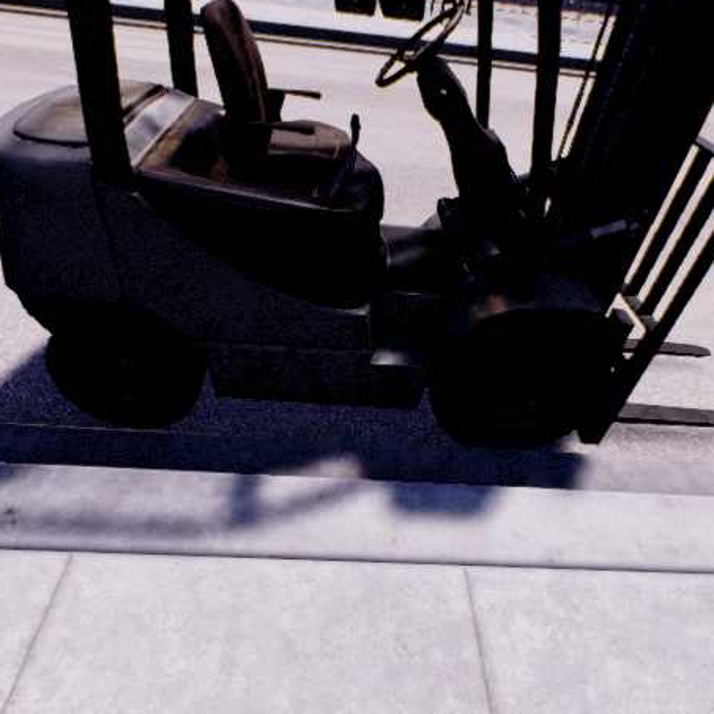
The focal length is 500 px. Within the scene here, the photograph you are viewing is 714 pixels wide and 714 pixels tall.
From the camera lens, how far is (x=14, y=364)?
8.43 ft

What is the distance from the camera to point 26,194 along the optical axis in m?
1.67

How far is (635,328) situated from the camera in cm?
343

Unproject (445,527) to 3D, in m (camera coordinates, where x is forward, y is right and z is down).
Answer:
(1.69, 0.31, 0.60)

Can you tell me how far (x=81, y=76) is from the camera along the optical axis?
1.51 m

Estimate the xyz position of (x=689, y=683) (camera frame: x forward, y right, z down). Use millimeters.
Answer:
(1369, 969, 954)

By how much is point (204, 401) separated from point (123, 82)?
1418mm

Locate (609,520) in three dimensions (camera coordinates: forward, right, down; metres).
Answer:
(1.78, 0.92, 0.61)

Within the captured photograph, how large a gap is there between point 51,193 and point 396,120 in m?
6.09

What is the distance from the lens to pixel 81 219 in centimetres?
172

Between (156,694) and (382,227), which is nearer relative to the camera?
(156,694)

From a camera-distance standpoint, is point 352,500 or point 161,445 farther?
point 161,445

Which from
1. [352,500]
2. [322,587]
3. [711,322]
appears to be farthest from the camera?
[711,322]

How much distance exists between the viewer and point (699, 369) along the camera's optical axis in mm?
3122

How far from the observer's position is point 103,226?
1.74m

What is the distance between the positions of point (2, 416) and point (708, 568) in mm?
2931

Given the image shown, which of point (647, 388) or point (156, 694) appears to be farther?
point (647, 388)

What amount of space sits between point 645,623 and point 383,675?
858 mm

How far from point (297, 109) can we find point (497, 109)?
3154mm

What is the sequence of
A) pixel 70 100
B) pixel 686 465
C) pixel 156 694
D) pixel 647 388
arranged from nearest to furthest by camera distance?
1. pixel 156 694
2. pixel 70 100
3. pixel 686 465
4. pixel 647 388

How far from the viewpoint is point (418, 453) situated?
225 cm

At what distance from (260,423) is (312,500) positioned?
0.76 metres

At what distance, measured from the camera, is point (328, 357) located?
2.07 m
